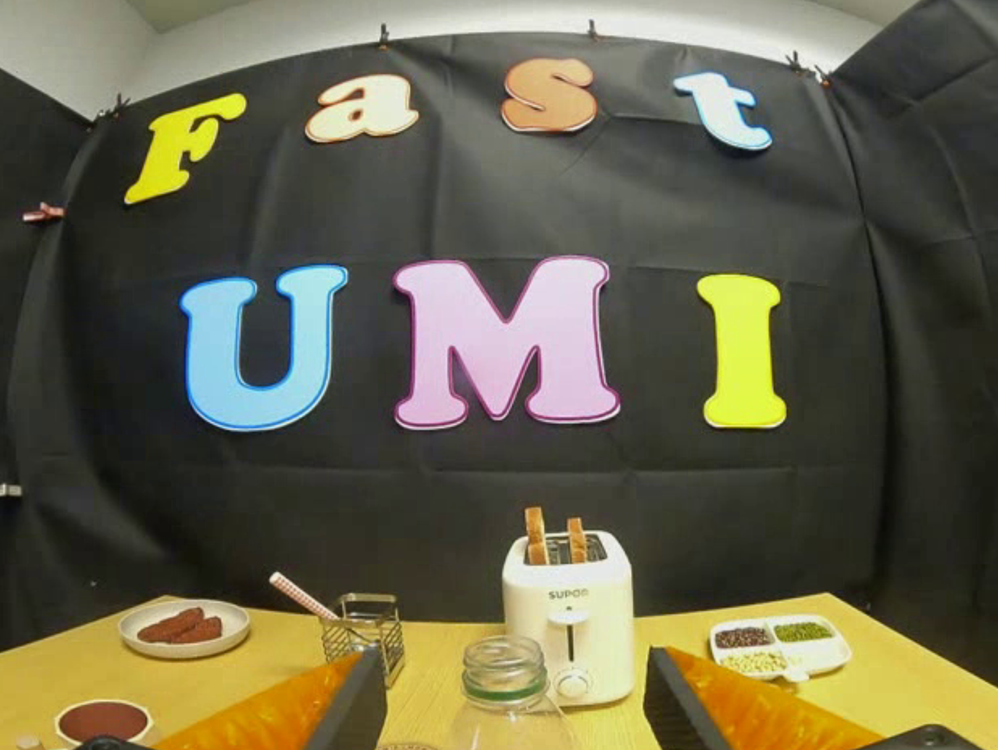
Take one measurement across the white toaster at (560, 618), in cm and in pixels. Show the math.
Real span ≈ 11.7 cm
Opposite edges: (505, 622), (633, 615)
Span in the image = √((633 - 505)² + (622 - 615)²) = 128 px
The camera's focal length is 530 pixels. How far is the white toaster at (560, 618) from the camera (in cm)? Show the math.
Distance from the camera = focal length · real span / span in the image = 530 · 11.7 / 128 = 48.4 cm
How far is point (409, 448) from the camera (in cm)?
81.5
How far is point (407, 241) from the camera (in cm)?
82.5
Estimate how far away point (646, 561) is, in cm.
81.5
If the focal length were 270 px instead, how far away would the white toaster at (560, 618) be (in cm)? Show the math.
Distance from the camera = focal length · real span / span in the image = 270 · 11.7 / 128 = 24.7 cm
